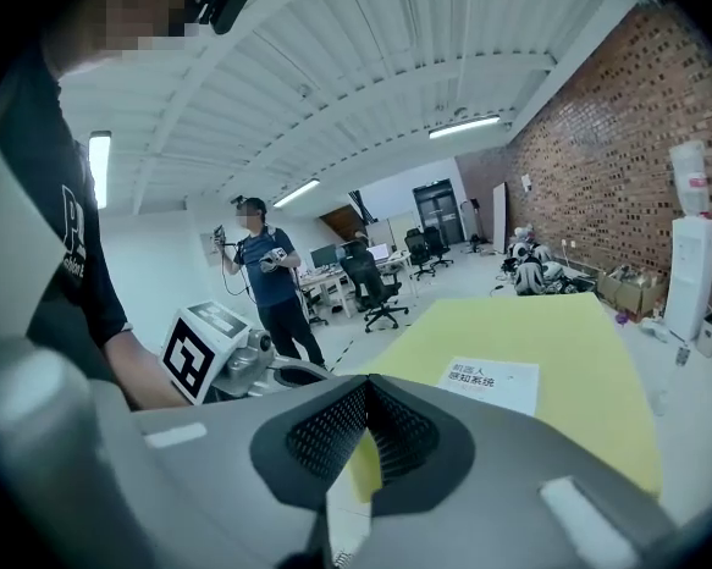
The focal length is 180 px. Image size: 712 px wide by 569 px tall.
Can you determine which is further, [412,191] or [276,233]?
[412,191]

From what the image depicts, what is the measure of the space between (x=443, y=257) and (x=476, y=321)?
17.769 feet

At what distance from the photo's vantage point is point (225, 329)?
0.524 ft

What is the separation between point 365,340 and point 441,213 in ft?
15.523

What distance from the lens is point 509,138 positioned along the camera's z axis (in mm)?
2453

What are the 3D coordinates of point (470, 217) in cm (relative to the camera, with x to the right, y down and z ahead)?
(366.6, -217.1, 512.8)

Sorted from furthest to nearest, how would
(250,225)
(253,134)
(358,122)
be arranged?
1. (358,122)
2. (253,134)
3. (250,225)

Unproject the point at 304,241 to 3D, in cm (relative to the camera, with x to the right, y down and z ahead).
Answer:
(-142.8, -119.8, 500.7)

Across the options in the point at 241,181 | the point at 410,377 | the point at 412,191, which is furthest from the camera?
the point at 412,191

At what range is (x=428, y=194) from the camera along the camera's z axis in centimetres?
500.2

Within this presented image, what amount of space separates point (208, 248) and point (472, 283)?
455.7cm

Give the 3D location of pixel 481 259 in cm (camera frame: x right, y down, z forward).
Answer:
(313.5, -63.8, 401.3)

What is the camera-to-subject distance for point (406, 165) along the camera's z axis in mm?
3547

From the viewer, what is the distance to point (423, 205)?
509.4 cm

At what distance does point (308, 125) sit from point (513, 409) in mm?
3111

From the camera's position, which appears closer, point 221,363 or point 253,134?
point 221,363

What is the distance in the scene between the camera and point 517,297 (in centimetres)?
53.6

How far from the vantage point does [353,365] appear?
1.769 metres

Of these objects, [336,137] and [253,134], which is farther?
[336,137]

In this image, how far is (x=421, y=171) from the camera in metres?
4.842

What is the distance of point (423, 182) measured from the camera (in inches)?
193.26

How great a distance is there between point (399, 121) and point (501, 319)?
136.67 inches

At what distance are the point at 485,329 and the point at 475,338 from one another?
5.7 centimetres
